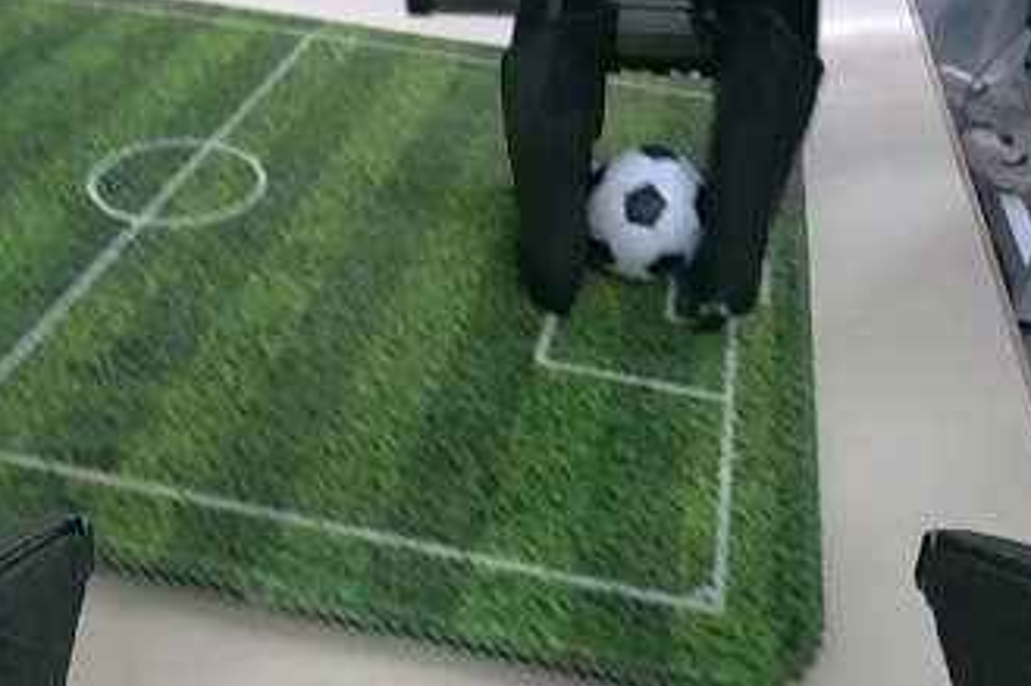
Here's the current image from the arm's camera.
The width of the soccer ball located at x=647, y=195 is 2 cm.
